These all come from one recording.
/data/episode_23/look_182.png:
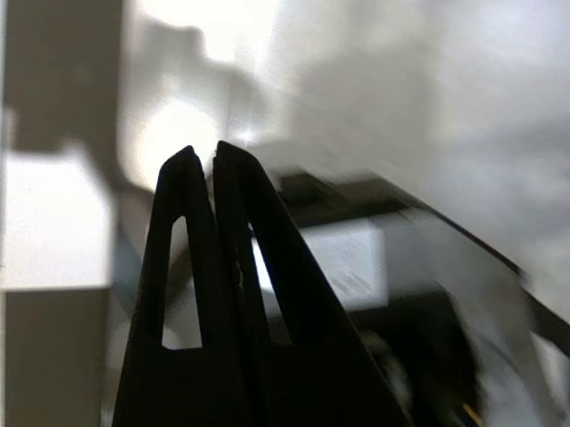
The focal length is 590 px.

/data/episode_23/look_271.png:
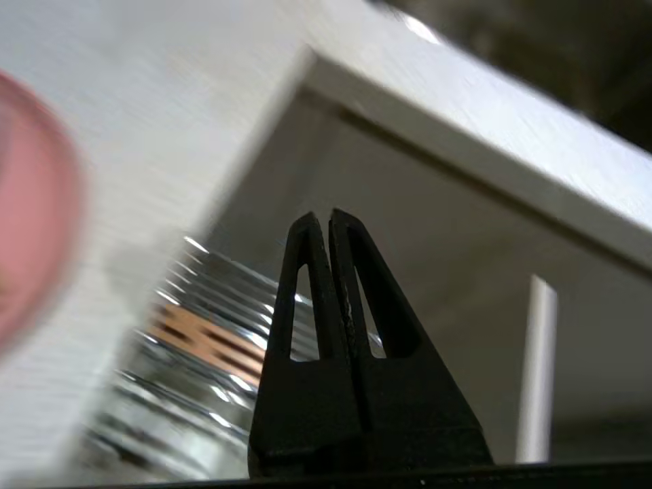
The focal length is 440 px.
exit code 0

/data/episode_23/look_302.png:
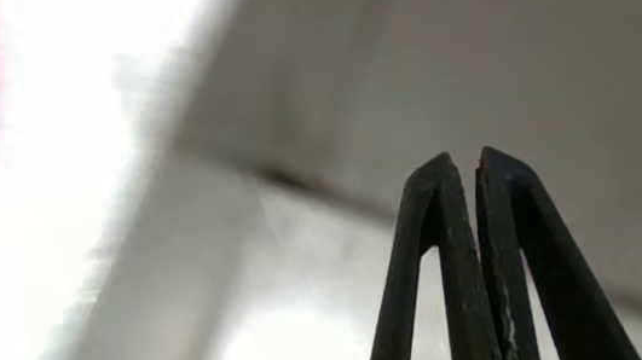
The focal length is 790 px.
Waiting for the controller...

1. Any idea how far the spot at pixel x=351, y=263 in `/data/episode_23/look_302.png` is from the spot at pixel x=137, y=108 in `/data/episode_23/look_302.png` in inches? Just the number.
36.2
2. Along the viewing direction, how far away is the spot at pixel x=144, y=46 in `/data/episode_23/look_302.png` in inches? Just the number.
9.8
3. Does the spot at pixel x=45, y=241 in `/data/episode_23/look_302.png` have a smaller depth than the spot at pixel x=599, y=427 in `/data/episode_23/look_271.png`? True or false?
True.
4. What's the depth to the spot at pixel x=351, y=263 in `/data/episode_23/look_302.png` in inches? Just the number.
45.1
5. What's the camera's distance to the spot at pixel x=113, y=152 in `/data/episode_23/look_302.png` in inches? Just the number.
9.3
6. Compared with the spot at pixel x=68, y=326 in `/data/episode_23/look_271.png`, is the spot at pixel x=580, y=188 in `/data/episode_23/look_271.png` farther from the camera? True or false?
True.
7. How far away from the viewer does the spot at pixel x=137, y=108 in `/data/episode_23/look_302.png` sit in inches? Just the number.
9.5
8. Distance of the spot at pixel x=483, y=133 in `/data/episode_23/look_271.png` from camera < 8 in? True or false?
False.
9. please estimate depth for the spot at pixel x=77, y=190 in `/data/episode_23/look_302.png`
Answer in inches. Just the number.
9.1
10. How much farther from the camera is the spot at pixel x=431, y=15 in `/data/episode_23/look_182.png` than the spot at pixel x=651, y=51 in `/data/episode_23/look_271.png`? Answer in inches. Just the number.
7.3
